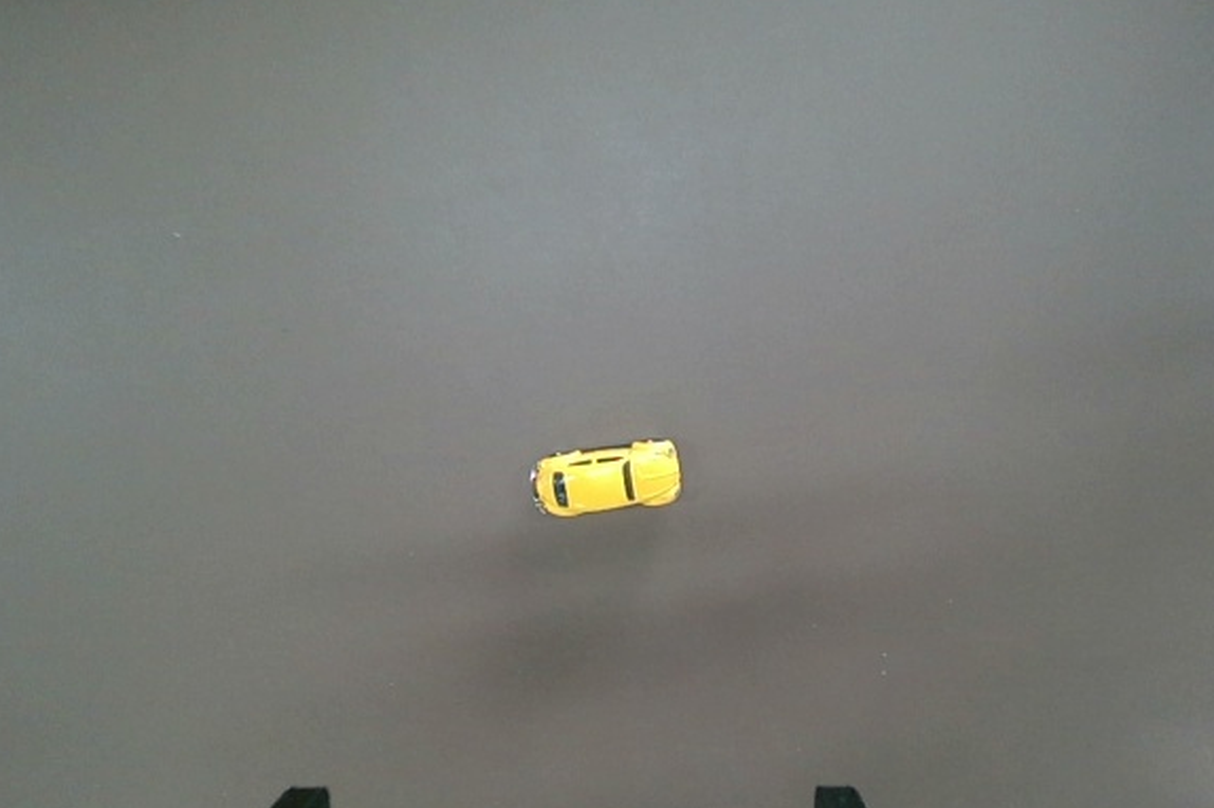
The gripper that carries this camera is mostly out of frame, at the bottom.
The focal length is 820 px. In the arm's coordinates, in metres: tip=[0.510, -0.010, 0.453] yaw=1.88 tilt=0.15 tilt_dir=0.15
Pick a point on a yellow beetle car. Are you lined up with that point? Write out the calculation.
Yellow beetle car: at (580, 481)
Where the gripper would land: (626, 429)
Gap right in the picture ~ -0.033 m
Gap up in the picture ~ -0.031 m
Picture right, in the arm's axes = (cos(yaw), sin(yaw)) = (cos(1.88), sin(1.88)) = (-0.304, 0.953)
Picture up, in the arm's axes = (-sin(yaw), cos(yaw)) = (-0.953, -0.304)
Move = gap right * picture right + gap up * picture up = -0.033 * (-0.304, 0.953) + (-0.031) * (-0.953, -0.304) = (0.040, -0.022) m
Goal = tip + move = (0.510, -0.010) + (0.040, -0.022) = (0.550, -0.032) m
Distance to move = sqrt(0.040**2 + (-0.022)**2) = 0.046 m
Lined up (within 0.02 m)? 0.046 >= 0.02, so no
